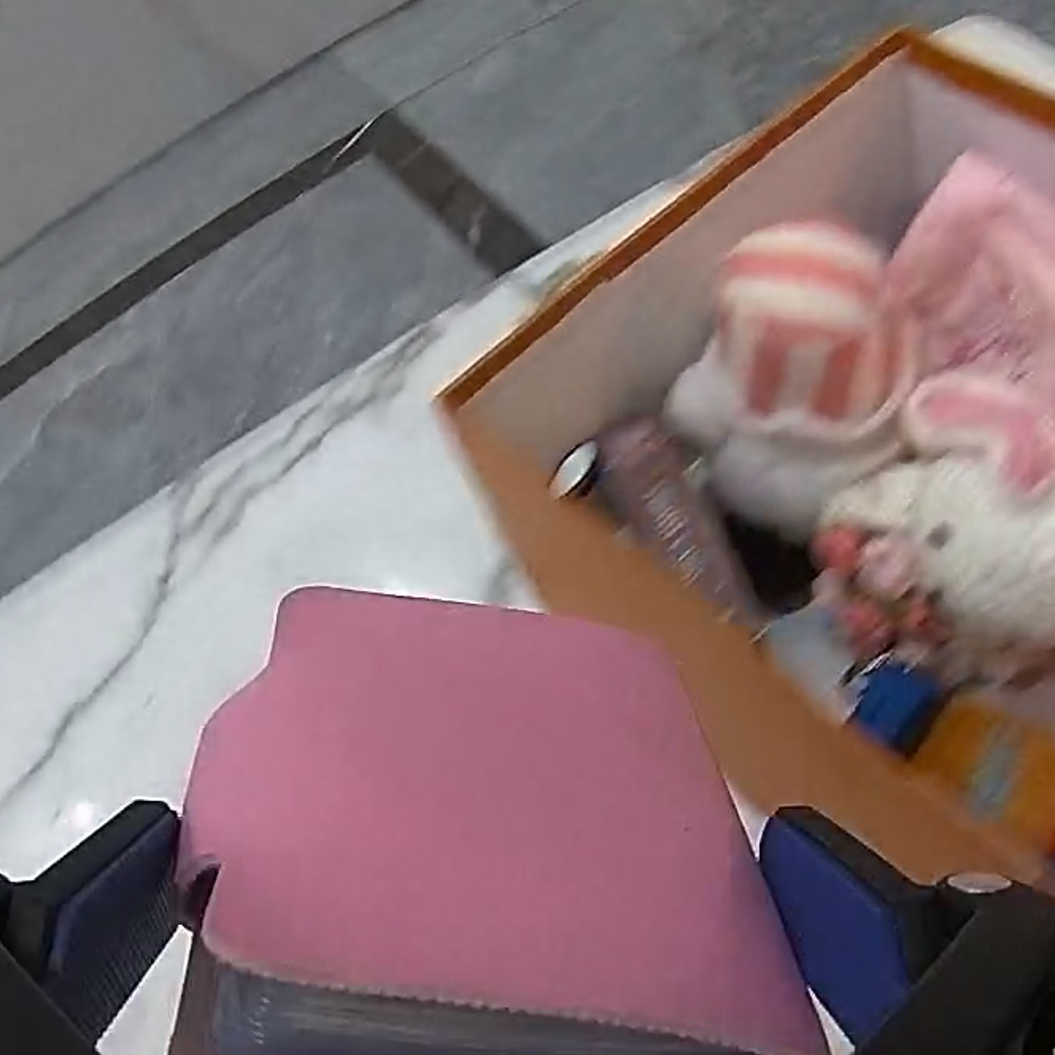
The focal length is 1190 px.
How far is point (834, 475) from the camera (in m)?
0.35
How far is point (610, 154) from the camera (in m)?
1.15
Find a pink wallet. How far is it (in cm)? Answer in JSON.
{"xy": [486, 920], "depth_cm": 11.9}
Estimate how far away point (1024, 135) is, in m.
0.35
